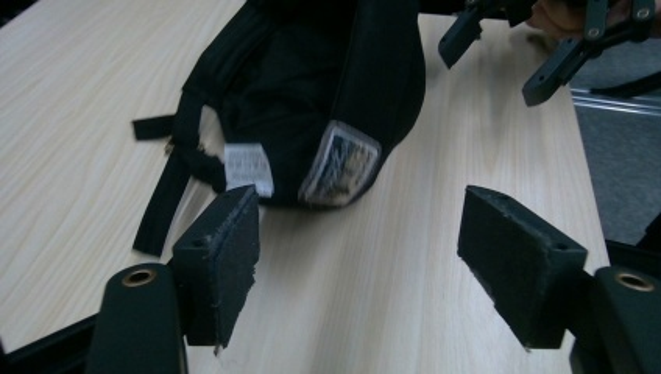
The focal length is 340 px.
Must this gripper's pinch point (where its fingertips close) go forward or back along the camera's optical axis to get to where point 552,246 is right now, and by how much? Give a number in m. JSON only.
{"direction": "back", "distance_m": 0.046}

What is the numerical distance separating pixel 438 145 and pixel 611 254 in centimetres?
28.0

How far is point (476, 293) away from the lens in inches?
7.70

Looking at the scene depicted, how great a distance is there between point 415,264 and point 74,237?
0.226 m

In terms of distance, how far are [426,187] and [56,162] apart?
285 millimetres

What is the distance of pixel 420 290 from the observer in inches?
7.80

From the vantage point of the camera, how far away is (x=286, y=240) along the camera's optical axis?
21.9 cm

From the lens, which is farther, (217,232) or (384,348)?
(384,348)

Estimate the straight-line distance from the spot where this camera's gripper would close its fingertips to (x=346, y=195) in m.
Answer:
0.034

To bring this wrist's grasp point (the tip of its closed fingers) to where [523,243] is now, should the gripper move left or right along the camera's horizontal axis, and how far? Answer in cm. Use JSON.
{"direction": "right", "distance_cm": 3.3}

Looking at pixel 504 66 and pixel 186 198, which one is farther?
pixel 504 66

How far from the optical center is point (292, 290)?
0.201 meters

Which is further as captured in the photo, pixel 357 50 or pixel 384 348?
pixel 384 348

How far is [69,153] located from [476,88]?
0.342 metres

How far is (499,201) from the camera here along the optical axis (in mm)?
87

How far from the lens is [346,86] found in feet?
0.463

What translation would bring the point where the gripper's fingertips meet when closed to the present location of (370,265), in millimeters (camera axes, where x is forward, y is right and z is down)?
(94, 15, 41)

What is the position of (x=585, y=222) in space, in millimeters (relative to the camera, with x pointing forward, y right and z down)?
(218, 166, 23)

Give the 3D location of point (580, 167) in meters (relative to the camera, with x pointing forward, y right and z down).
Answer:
(0.242, 0.180, -0.014)

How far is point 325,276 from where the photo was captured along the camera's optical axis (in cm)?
20.5

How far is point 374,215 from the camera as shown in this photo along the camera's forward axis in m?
0.227

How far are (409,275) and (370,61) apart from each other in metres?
0.126

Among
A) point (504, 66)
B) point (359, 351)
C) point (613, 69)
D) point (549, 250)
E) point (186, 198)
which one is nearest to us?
point (549, 250)

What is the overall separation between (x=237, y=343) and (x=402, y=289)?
3.87 inches

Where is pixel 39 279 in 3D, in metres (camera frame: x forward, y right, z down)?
(0.211, -0.183, 0.058)

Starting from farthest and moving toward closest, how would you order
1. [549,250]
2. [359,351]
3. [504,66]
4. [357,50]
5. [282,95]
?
1. [504,66]
2. [282,95]
3. [359,351]
4. [357,50]
5. [549,250]

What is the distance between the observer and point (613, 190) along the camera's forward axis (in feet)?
3.305
